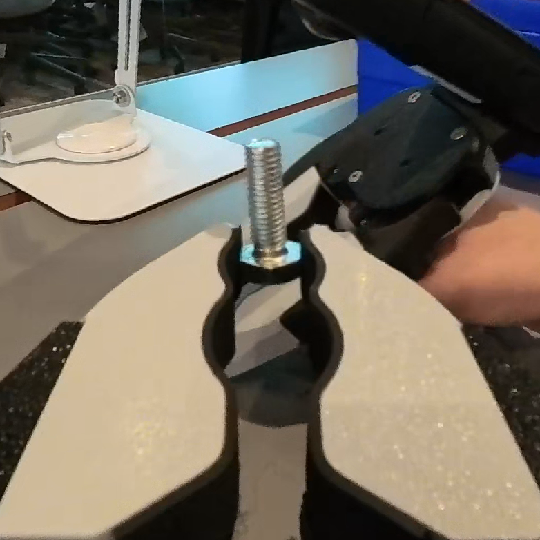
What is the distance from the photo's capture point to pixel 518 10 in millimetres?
552

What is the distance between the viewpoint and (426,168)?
0.195 m

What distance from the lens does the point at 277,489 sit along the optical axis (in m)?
0.195

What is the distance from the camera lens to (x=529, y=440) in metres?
0.075
